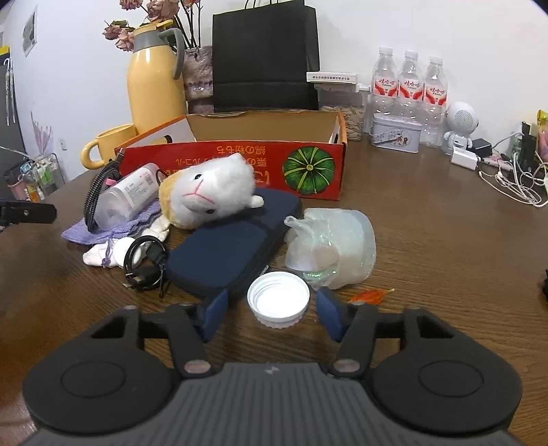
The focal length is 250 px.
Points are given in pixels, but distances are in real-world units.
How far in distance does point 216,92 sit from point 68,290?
1.882ft

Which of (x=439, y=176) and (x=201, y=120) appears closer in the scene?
(x=439, y=176)

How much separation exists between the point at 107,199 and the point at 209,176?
14.3cm

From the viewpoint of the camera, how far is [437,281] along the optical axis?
0.19 meters

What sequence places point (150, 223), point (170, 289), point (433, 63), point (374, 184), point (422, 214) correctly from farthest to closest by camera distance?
point (433, 63), point (374, 184), point (422, 214), point (150, 223), point (170, 289)

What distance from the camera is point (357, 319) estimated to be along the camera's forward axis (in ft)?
0.27

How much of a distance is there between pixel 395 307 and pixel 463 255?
4.49 inches

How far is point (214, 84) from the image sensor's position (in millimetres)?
571

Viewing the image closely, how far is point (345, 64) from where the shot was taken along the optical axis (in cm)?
52.3

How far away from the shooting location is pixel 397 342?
0.14m

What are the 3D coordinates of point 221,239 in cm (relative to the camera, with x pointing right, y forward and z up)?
(-3.9, 19.4, -0.7)

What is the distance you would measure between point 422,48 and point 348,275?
2.008ft

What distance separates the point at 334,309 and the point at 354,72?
0.63 m

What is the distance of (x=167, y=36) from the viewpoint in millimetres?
428

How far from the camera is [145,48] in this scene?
41.7 cm

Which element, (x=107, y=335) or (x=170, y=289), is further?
(x=170, y=289)

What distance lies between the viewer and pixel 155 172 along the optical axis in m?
0.28

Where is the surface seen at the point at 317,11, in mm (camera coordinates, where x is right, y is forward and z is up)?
(112, 461, 546)

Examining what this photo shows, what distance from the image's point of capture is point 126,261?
0.19 metres

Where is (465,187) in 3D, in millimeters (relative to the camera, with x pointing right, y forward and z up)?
(321, 333, 71)

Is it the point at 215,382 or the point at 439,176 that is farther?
the point at 439,176

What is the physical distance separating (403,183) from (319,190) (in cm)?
14.7

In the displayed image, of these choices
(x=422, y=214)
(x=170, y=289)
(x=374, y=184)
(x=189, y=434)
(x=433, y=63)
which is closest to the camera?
(x=189, y=434)
